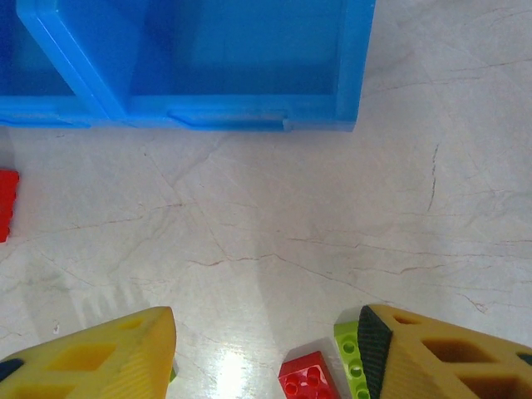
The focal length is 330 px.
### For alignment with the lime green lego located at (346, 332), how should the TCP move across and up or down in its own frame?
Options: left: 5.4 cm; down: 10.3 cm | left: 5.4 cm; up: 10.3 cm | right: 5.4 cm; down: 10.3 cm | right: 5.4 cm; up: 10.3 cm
right: 5.4 cm; down: 10.3 cm

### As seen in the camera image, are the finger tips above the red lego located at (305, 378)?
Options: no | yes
yes

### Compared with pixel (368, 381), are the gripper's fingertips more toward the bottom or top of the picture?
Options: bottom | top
top

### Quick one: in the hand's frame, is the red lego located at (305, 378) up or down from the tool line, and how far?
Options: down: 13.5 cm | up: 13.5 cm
down: 13.5 cm

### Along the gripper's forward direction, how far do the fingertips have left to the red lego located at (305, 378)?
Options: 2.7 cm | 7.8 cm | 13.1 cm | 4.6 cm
7.8 cm

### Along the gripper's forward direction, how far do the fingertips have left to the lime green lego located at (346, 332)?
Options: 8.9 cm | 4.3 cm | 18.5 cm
8.9 cm

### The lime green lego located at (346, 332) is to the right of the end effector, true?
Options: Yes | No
Yes

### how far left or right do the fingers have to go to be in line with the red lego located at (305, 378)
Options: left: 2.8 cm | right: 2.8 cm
right: 2.8 cm

